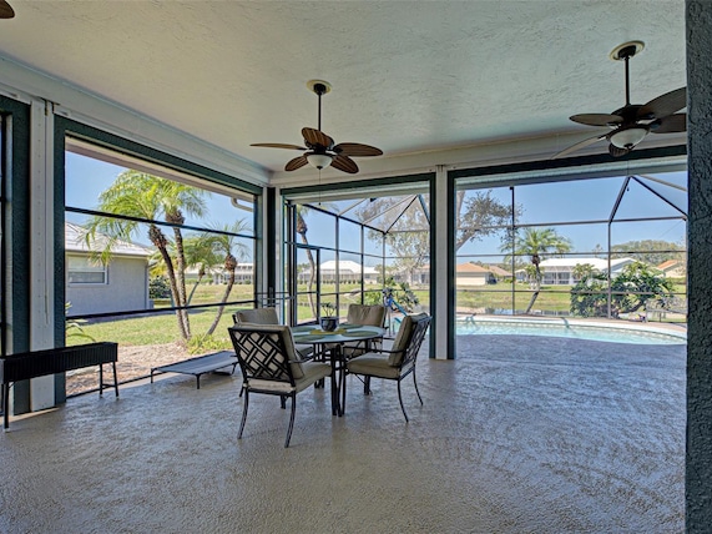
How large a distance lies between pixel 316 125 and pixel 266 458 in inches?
148

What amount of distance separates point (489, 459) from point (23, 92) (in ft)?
16.6

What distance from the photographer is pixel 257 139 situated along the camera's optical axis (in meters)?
5.20

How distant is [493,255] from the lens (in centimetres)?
836

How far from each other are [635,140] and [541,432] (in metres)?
2.58

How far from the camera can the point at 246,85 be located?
147 inches

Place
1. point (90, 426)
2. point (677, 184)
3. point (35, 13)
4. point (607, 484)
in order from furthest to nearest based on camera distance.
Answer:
1. point (677, 184)
2. point (90, 426)
3. point (35, 13)
4. point (607, 484)

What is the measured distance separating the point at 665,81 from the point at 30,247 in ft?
20.5

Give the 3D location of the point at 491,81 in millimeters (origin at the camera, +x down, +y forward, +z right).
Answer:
(-1810, 3573, 1334)

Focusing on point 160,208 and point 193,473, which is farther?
point 160,208

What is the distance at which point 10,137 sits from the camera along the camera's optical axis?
11.5 feet

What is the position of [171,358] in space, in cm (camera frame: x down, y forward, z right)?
(129, 534, -258)

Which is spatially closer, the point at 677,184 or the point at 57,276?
the point at 57,276

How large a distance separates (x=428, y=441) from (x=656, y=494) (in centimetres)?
143

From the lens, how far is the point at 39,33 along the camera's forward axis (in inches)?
119

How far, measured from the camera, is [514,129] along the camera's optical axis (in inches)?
188

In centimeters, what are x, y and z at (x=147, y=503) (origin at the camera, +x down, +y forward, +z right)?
(135, 218, -118)

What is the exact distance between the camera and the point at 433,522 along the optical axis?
76.9 inches

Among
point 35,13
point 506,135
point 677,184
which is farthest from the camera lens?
point 677,184

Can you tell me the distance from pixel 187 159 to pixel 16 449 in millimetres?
3757

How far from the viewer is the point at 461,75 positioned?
3.48 m

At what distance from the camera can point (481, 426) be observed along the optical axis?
313cm

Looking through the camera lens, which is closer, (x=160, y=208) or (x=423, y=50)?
(x=423, y=50)
